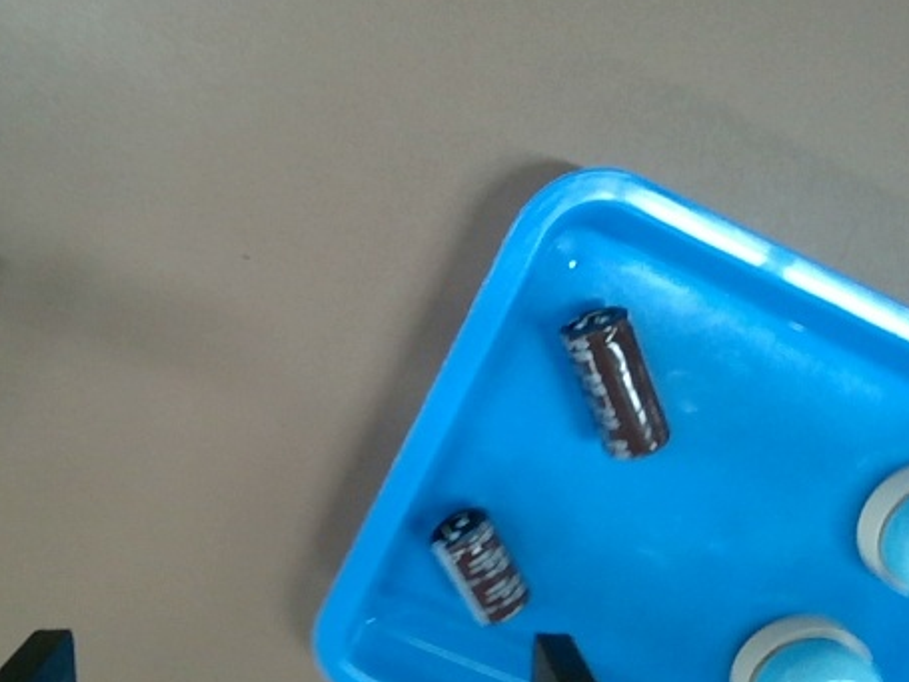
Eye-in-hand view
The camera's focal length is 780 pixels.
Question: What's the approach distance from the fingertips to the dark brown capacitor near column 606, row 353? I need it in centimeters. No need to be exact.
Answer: 16 centimeters along the approach axis.

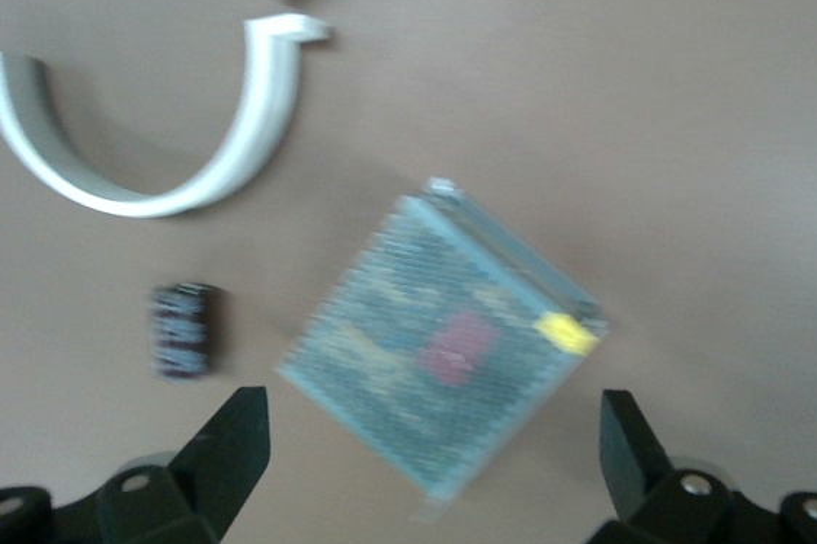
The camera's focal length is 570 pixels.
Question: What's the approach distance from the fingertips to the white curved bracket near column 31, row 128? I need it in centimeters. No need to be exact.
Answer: 14 centimeters along the approach axis.

